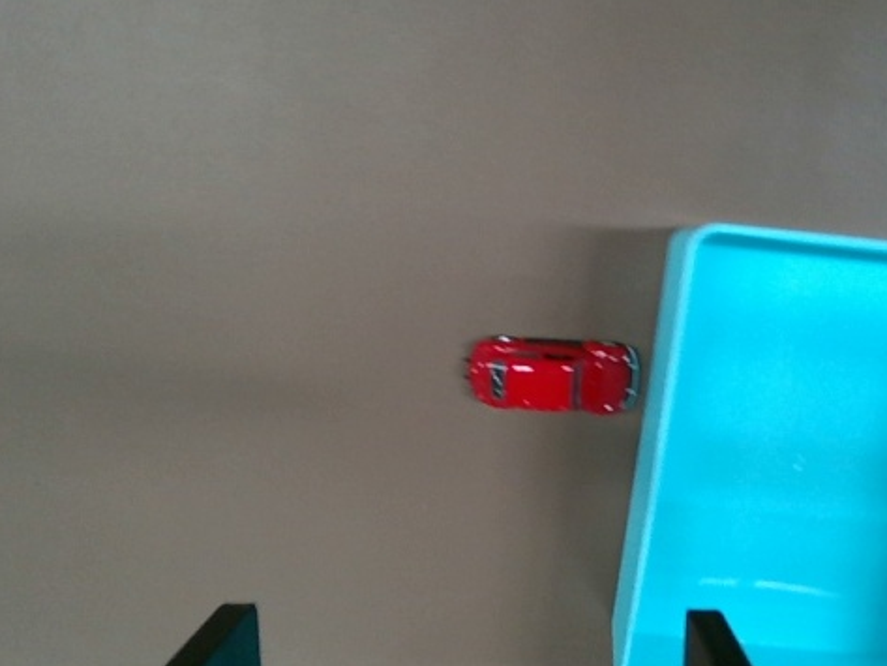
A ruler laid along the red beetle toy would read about 10 cm.
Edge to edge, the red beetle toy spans 4 cm.
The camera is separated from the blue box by 48 cm.
